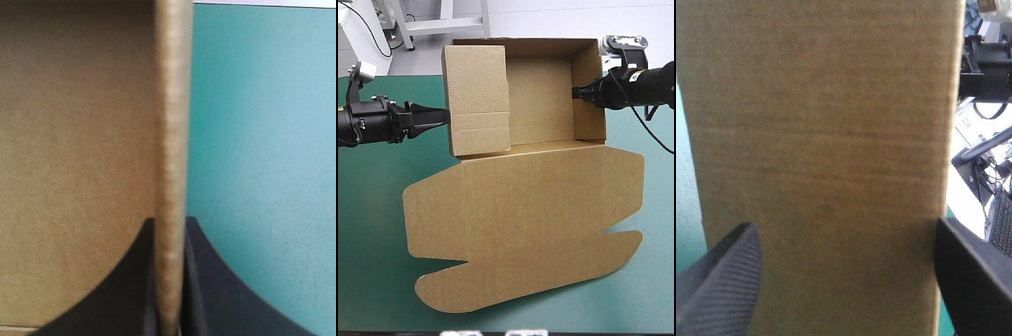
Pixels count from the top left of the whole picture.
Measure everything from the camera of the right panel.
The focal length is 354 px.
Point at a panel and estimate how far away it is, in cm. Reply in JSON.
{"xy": [819, 141], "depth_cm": 11.5}
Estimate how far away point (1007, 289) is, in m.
0.075
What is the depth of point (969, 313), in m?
0.093
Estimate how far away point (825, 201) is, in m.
0.122
